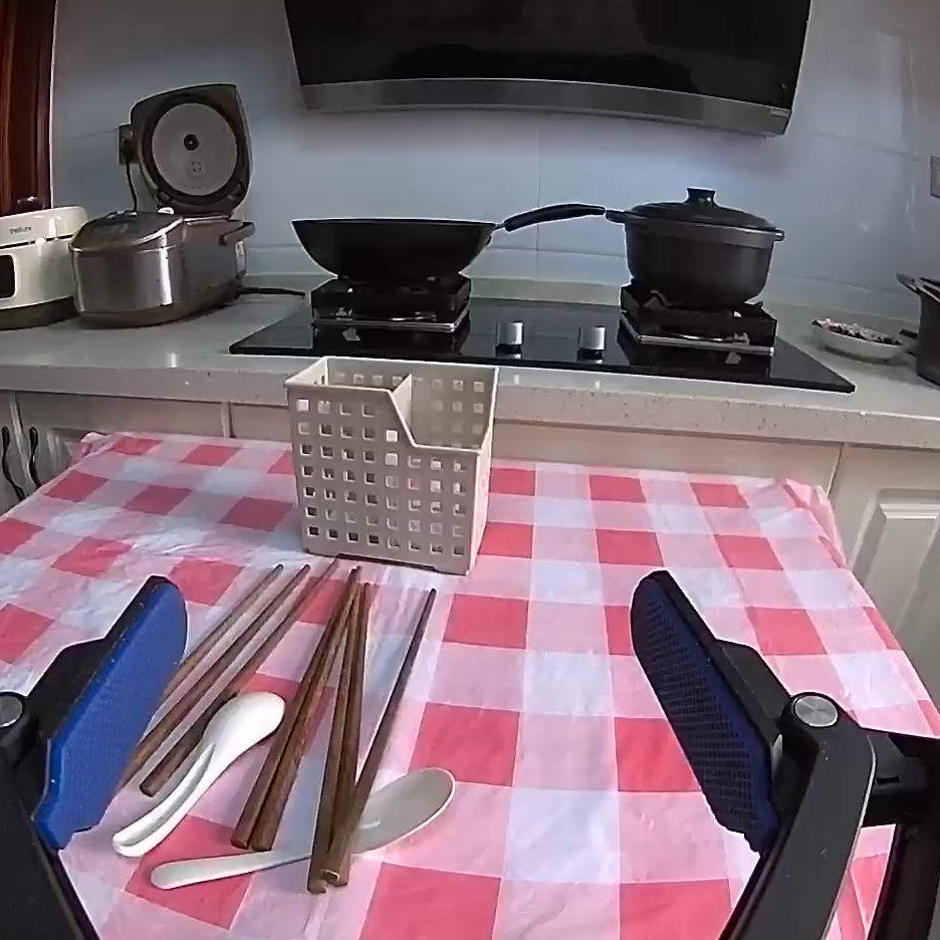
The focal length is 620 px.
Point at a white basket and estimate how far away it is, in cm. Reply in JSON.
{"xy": [391, 439], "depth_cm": 44.4}
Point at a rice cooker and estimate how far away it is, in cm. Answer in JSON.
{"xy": [22, 262], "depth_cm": 96.1}
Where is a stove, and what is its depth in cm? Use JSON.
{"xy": [642, 334], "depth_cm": 80.5}
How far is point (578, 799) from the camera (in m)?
0.27
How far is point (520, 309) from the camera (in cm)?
103.4
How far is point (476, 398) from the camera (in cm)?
49.7
